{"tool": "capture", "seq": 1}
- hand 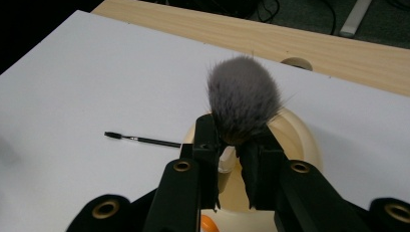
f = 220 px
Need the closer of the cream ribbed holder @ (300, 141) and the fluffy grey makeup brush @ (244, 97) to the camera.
The fluffy grey makeup brush
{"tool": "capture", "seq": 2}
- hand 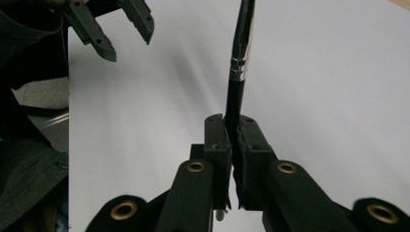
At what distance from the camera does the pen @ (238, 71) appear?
About 3.3 in
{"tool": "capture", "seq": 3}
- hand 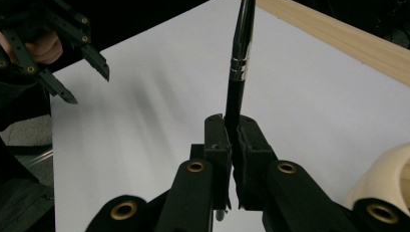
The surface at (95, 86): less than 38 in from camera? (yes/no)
Yes
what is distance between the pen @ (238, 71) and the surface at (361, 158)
About 9.7 in
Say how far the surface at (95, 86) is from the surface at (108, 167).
About 8.2 in
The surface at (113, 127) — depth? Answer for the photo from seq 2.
About 11.2 in
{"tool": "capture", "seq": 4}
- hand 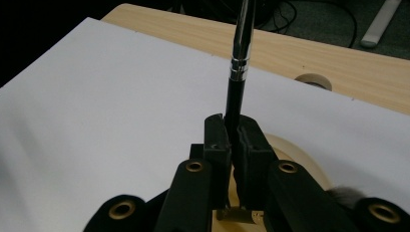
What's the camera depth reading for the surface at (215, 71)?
About 12.6 in
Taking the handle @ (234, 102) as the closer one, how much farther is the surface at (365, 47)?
About 38.7 in
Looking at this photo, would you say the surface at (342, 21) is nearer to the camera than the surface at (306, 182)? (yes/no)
No
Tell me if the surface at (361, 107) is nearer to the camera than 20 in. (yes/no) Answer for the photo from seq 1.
Yes
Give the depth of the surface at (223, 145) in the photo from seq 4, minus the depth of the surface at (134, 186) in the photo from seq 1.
-7.2 in
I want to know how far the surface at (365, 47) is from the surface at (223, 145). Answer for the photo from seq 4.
About 51.9 in
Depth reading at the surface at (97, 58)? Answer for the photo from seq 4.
About 17.0 in
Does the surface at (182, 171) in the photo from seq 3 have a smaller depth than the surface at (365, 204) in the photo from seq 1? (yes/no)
Yes
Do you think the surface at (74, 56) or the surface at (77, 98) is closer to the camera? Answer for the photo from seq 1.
The surface at (77, 98)
